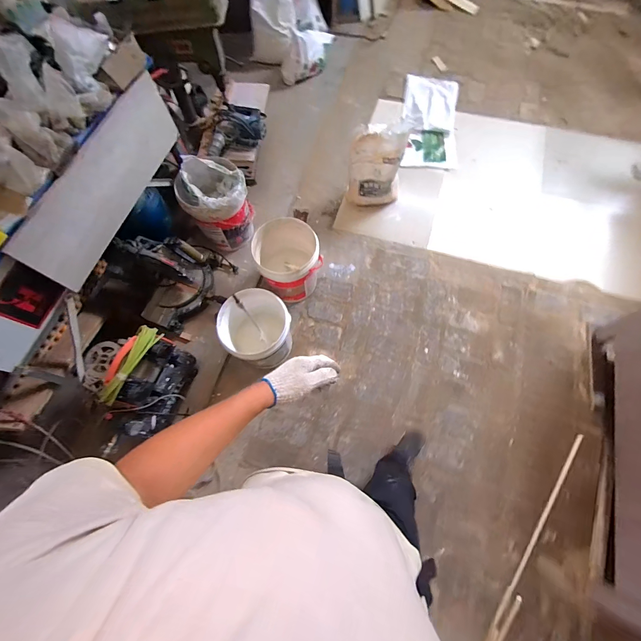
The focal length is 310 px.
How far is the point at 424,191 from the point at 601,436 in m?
1.685

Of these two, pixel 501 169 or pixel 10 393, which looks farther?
pixel 501 169

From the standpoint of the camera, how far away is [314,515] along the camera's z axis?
0.311 meters

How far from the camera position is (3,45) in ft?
2.792

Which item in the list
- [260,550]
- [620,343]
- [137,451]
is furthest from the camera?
[620,343]

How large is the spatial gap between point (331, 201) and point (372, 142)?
52.4 centimetres

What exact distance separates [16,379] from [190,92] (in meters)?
1.706

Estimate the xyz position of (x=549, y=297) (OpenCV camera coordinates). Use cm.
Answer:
(127.9, -12.8, 171.4)

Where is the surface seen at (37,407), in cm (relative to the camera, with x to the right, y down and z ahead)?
(-109.8, 33.8, 119.0)

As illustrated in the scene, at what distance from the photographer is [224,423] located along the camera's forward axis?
0.484m

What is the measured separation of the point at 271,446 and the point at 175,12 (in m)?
1.942

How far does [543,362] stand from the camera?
1606 millimetres

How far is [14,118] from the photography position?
0.886 m

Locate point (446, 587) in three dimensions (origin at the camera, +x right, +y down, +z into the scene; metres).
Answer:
(0.525, 1.110, 1.275)

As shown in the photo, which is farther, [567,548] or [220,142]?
[220,142]

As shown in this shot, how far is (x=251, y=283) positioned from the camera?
6.298ft

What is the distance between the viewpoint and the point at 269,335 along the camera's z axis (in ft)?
4.890

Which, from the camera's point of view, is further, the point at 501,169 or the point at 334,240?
the point at 501,169

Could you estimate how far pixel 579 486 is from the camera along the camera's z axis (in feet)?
4.534

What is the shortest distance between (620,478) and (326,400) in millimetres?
1258

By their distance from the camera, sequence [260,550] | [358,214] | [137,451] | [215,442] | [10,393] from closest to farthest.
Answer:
1. [260,550]
2. [137,451]
3. [215,442]
4. [10,393]
5. [358,214]

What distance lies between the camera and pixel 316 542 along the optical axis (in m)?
0.274

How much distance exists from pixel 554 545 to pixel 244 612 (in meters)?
1.680
